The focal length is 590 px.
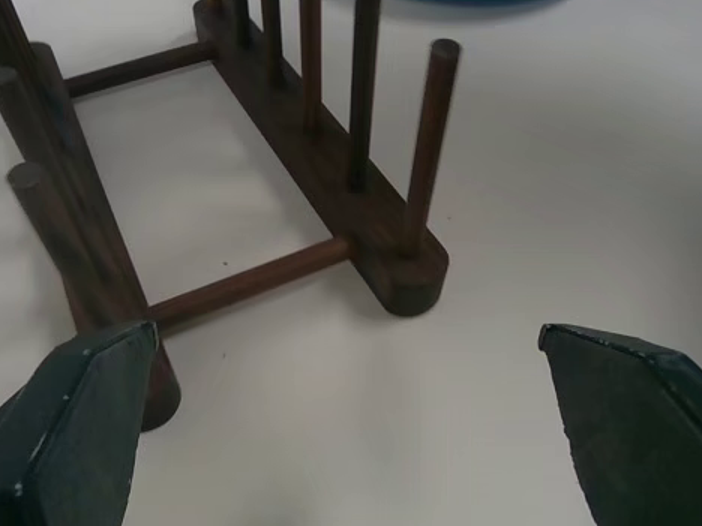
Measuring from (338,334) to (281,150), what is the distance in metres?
0.092

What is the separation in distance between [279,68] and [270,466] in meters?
0.177

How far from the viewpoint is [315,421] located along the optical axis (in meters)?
0.182

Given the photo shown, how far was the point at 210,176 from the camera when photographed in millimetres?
258

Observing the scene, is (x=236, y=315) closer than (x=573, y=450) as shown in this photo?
No

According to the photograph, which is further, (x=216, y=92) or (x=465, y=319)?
(x=216, y=92)

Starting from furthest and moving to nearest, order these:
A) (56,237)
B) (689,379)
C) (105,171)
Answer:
(105,171), (56,237), (689,379)

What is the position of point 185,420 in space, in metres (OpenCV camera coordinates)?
(-0.052, 0.049, 0.179)

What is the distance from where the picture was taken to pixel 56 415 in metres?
0.063

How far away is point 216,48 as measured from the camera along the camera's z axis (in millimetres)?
298

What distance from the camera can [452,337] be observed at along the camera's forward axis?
0.677 ft

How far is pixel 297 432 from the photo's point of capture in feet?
0.586

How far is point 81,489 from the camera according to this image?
0.216 feet

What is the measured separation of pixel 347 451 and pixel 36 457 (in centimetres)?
12.6

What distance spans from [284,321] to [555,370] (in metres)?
0.120

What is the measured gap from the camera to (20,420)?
0.062m

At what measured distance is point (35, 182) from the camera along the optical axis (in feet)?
0.401

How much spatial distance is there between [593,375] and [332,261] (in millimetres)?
133

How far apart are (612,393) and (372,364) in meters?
0.117

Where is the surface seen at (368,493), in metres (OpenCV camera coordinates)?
(0.005, 0.066, 0.166)

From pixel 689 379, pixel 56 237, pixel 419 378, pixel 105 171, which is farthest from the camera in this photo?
pixel 105 171

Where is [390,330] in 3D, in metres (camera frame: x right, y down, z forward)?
(0.014, 0.024, 0.208)

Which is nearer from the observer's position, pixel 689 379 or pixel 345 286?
pixel 689 379
